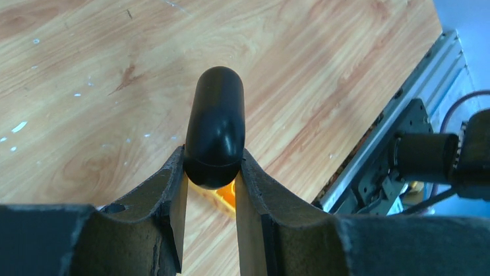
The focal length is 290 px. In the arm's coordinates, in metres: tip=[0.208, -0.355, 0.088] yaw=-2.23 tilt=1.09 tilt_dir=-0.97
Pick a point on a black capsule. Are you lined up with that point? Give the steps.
Black capsule: at (214, 124)
Spot straight below the gripper: (161, 153)
Gap right in the picture ≈ -0.021 m (as if seen from straight overhead; perspective puts the point's pixel right of the landing spot)
Gap up in the picture ≈ 0.010 m
Picture right, in the arm's axes = (cos(yaw), sin(yaw)) = (cos(-2.23), sin(-2.23)) = (-0.612, -0.790)
Picture up, in the arm's axes = (-sin(yaw), cos(yaw)) = (0.790, -0.612)
Move = gap right × picture right + gap up × picture up = -0.021 × (-0.612, -0.790) + 0.010 × (0.790, -0.612) = (0.021, 0.010) m
Target = tip + move = (0.208, -0.355) + (0.021, 0.010) = (0.229, -0.345) m
Length of the move = √(0.021² + 0.010²) = 0.023 m
Lined up (within 0.02 m)? 0.023 ≥ 0.02, so no
